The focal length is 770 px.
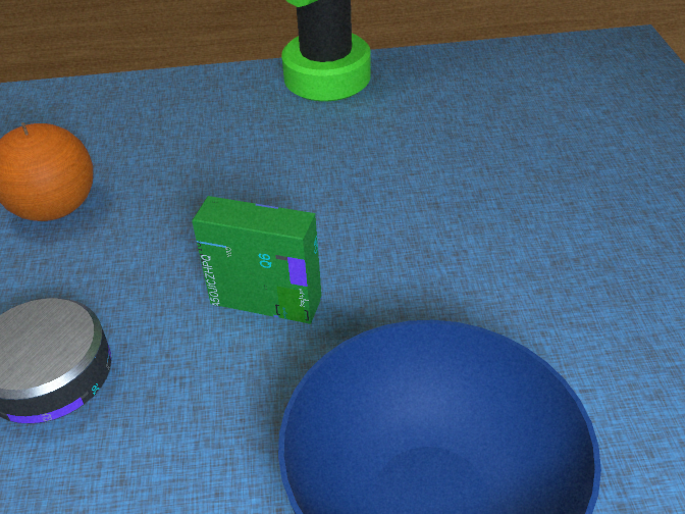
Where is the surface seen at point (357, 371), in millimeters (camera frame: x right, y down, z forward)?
(9, 69, 464)

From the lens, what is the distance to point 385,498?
1.458ft

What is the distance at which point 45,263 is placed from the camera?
60.2 centimetres

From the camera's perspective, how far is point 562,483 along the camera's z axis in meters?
0.418

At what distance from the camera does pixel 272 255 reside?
0.508 metres

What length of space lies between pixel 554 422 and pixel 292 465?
0.150m

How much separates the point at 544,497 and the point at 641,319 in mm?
176

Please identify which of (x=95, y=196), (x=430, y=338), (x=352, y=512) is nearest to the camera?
(x=352, y=512)

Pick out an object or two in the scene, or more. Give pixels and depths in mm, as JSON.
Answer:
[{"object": "box", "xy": [259, 258], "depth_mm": 514}, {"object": "can", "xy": [40, 360], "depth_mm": 487}]

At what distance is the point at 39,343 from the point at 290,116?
341 mm

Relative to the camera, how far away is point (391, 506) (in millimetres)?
441

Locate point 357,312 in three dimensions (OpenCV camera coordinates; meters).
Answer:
(0.011, 0.040, 0.554)

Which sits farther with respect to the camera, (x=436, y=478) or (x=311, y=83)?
(x=311, y=83)

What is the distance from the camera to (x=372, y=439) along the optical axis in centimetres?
46.7

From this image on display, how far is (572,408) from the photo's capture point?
421 millimetres

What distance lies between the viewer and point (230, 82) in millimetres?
789

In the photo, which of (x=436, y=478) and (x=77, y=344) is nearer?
(x=436, y=478)

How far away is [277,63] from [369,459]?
48.6 cm
